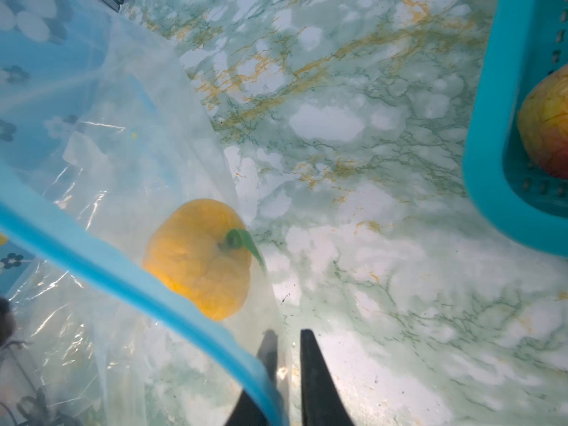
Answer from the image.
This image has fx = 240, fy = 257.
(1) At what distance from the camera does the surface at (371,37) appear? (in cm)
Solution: 24.9 centimeters
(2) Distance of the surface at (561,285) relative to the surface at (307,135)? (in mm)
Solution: 227 millimeters
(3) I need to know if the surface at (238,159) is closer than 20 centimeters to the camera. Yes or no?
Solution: no
